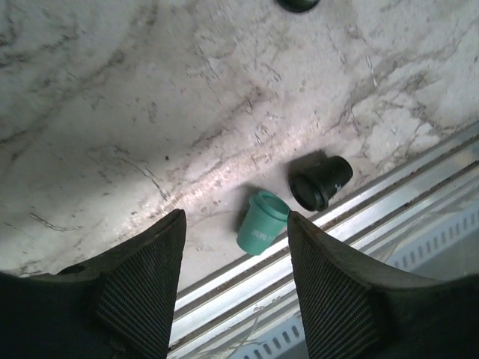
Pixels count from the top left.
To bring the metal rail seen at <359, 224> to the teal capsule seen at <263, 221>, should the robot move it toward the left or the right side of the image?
left

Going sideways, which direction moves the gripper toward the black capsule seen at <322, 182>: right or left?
right

